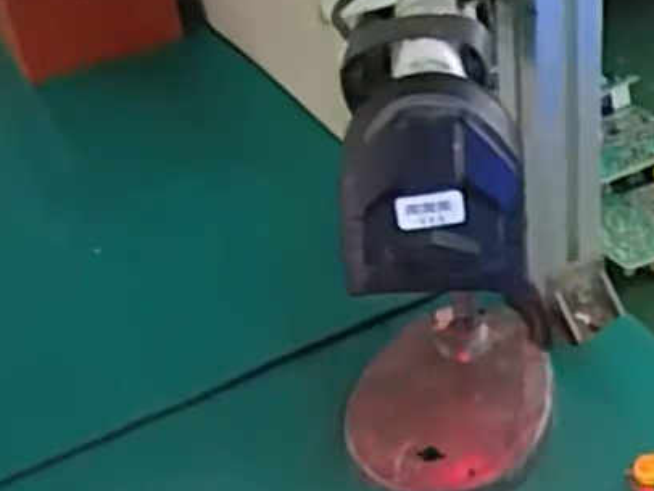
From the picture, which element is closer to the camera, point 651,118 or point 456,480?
point 456,480

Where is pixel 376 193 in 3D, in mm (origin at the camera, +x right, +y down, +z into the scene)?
(19, -20, 408)

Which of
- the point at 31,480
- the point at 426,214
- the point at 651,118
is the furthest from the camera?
the point at 651,118

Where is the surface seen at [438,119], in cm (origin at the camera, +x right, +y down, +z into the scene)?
(4.2, -4.7, 39.7)

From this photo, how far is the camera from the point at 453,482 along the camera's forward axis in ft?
1.69

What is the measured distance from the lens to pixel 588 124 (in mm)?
557

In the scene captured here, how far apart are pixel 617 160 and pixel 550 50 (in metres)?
0.20

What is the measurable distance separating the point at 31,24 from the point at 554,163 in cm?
59.2

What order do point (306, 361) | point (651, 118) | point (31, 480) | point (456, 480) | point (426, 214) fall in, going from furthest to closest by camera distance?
point (651, 118) > point (306, 361) > point (31, 480) > point (456, 480) > point (426, 214)

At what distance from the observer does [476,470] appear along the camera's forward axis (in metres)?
0.51

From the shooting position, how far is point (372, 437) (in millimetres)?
533

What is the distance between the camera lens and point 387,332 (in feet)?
2.05

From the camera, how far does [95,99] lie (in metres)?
1.00

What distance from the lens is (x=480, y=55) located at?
47.8cm

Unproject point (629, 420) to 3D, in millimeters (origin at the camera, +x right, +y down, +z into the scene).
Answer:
(155, 91, 533)

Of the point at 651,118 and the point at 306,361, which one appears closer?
the point at 306,361

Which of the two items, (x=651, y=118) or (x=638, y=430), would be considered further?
(x=651, y=118)

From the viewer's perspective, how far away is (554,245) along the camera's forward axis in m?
0.59

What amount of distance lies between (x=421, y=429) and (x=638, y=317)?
153 mm

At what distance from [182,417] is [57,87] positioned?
0.51 meters

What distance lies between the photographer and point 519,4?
1.713ft

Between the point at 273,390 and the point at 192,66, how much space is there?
519 mm

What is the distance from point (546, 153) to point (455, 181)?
7.09 inches
